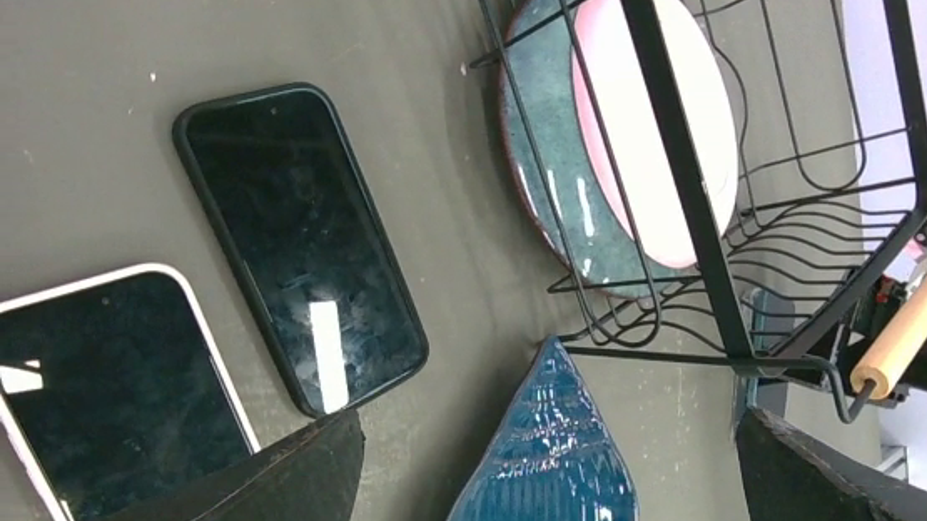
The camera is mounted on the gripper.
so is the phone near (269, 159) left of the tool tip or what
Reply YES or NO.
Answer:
YES
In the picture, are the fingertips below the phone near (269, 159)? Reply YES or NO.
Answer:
YES
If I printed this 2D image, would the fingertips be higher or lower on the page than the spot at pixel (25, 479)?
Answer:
higher
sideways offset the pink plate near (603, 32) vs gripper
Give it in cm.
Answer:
right by 3.2 cm
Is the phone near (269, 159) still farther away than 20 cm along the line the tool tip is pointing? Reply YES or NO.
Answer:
NO
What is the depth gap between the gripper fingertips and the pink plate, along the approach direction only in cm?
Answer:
approx. 30.8 cm
